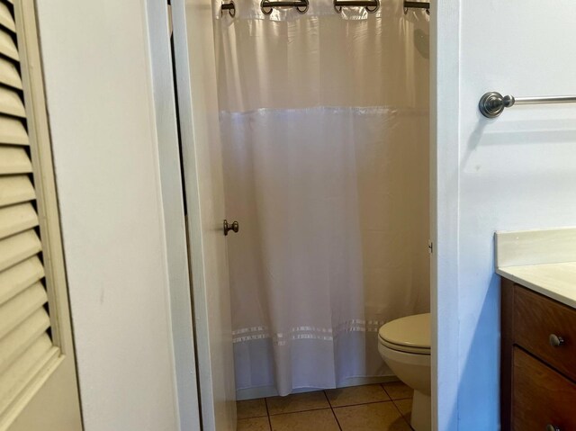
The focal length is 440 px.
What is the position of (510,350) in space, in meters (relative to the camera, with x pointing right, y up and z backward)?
(0.65, -0.40, -1.29)

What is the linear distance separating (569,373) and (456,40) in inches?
35.7

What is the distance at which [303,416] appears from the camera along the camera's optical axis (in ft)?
7.02

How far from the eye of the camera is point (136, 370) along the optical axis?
80 centimetres

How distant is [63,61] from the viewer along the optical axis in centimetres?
56

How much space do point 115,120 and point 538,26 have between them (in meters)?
1.18

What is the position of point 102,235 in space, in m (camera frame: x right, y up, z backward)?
(-0.28, -0.03, -0.66)

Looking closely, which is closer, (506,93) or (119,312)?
(119,312)

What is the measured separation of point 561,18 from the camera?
4.10ft

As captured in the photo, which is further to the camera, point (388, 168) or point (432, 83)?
point (388, 168)

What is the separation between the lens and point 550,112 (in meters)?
1.28

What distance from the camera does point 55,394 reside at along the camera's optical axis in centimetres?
51

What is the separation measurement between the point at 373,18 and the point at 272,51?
52 cm

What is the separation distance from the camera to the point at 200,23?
1.42 meters

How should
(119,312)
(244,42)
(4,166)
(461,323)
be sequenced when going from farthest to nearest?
1. (244,42)
2. (461,323)
3. (119,312)
4. (4,166)

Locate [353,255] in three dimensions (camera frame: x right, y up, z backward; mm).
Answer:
(334, -203, -2242)

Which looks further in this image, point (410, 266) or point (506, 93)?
point (410, 266)

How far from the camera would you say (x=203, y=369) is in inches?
49.6

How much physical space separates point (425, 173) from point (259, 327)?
3.81 feet

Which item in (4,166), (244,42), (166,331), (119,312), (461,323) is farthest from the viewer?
(244,42)

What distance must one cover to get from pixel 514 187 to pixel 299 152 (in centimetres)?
106

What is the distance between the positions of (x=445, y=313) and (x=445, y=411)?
31cm

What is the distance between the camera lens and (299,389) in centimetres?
232
